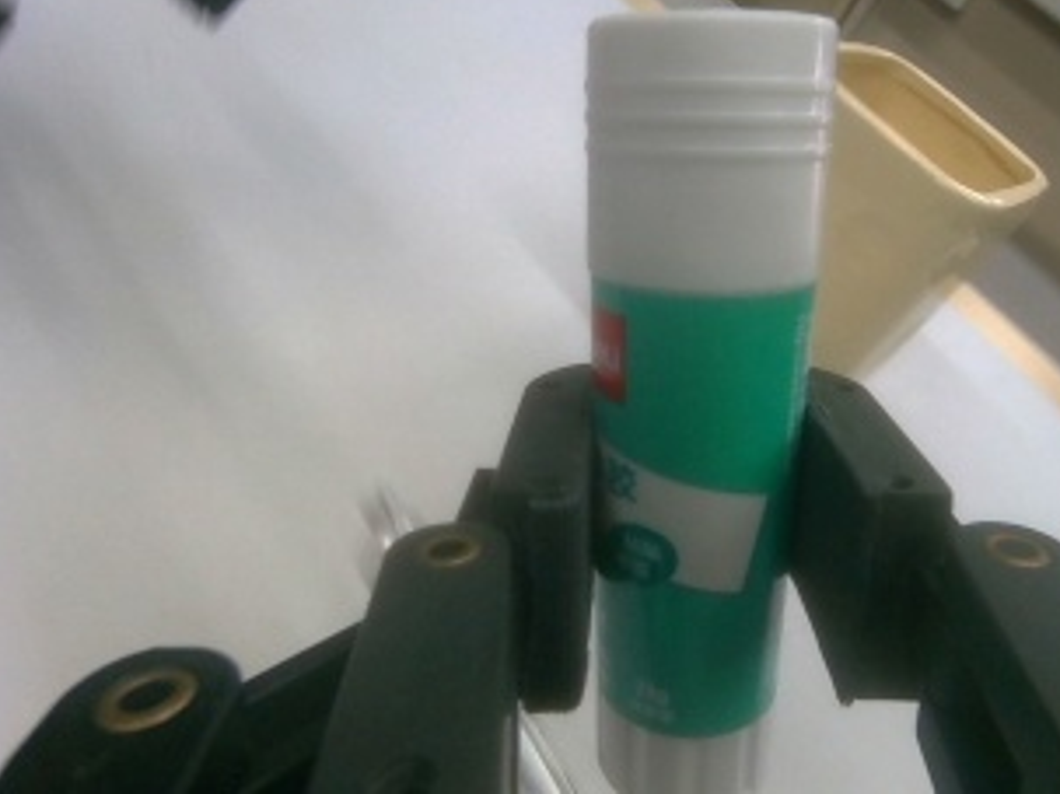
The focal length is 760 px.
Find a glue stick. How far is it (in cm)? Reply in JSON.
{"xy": [708, 82], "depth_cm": 7.2}
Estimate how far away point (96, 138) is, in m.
0.259
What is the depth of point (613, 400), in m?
0.084
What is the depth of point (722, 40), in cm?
7.1
